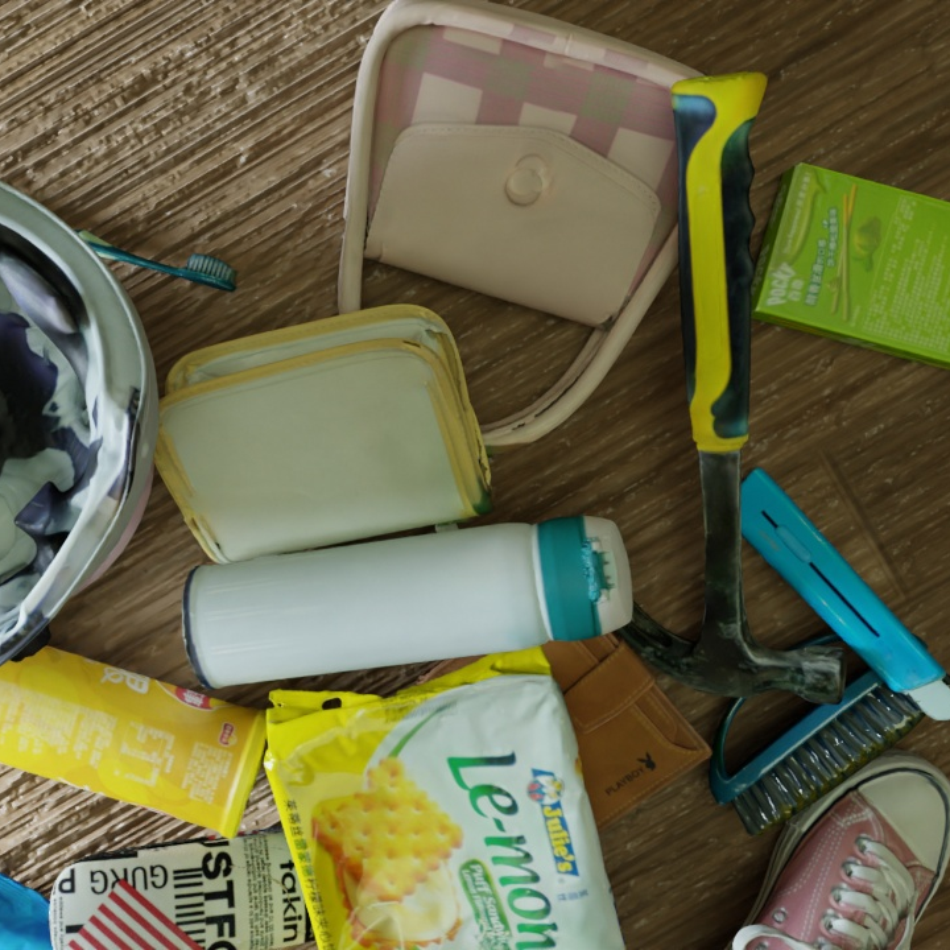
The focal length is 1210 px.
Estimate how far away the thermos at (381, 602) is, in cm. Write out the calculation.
Edge pixels: (183, 631), (631, 571)
Actual size parallel to the image plane ≈ 23.3 cm
Apparent size = √((631 − 183)² + (631 − 571)²) = 452 px
Depth = focal length × actual size ÷ apparent size = 1210 × 23.3 ÷ 452 = 62.4 cm
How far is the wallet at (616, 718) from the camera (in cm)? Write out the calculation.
Edge pixels: (555, 641), (609, 823)
Actual size parallel to the image plane ≈ 10.6 cm
Apparent size = √((609 − 555)² + (823 − 641)²) = 190 px
Depth = focal length × actual size ÷ apparent size = 1210 × 10.6 ÷ 190 = 67.5 cm
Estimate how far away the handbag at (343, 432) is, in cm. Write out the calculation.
Edge pixels: (157, 467), (470, 402)
Actual size parallel to the image plane ≈ 17.3 cm
Apparent size = √((470 − 157)² + (467 − 402)²) = 320 px
Depth = focal length × actual size ÷ apparent size = 1210 × 17.3 ÷ 320 = 65.4 cm
